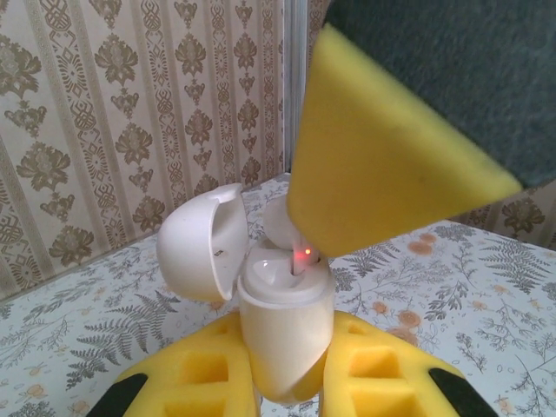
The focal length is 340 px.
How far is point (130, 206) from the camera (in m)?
0.615
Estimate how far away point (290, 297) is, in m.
0.063
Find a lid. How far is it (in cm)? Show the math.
Pixel: (203, 238)
Edge pixels: (196, 197), (211, 301)
Apparent size = √((211 − 196)² + (301 − 197)²) = 105 px
Physical size ≈ 2.1 cm
Distance = focal length × physical size ÷ apparent size = 340 × 2.1 ÷ 105 = 6.8 cm
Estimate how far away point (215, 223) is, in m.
0.074
